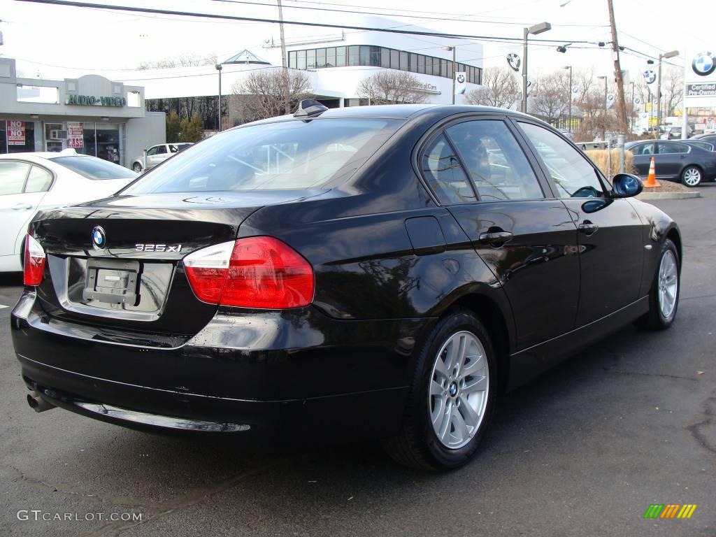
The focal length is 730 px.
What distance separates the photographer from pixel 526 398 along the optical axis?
4363 millimetres

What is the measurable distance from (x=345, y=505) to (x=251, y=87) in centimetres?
5439

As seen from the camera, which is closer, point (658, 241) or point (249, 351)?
point (249, 351)

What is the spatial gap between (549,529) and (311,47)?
74.7 meters

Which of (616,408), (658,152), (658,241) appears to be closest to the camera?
(616,408)

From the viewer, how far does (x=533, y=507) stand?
3.01 meters

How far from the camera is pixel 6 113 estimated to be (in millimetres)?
33250

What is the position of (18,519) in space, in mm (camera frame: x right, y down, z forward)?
(-1383, 1024, 2990)

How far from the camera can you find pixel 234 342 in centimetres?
265

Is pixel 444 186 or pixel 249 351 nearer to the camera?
pixel 249 351

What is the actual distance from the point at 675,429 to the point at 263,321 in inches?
94.8

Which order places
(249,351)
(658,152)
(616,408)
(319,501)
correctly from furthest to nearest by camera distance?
(658,152) → (616,408) → (319,501) → (249,351)

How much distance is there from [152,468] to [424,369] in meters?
1.42

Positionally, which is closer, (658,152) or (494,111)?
(494,111)

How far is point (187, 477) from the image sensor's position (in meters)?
3.39

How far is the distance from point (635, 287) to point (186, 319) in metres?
3.41

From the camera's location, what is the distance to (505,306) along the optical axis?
11.6 ft

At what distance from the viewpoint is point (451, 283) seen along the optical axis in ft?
10.4

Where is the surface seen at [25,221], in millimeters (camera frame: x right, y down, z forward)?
(-3712, -527, 8195)

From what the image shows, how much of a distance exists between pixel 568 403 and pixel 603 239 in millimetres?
1026

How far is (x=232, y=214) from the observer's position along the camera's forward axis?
2768mm

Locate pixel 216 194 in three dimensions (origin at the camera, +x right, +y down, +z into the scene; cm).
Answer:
(-63, -33, 328)

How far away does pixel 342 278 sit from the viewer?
280 cm
